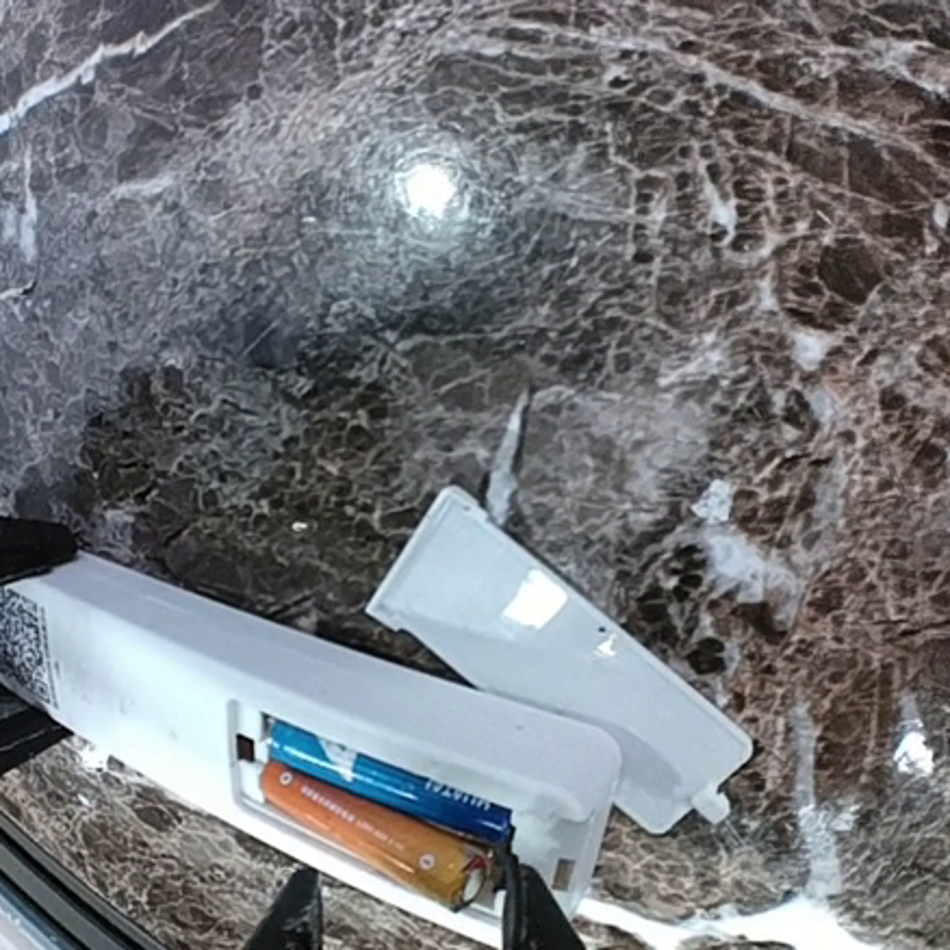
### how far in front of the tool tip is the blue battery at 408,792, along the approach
1.6 cm.

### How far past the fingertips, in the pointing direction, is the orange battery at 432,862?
1.1 cm.

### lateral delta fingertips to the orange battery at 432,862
Right 0.3 cm.

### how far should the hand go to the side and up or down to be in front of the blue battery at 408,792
Left 0.0 cm, up 0.5 cm.

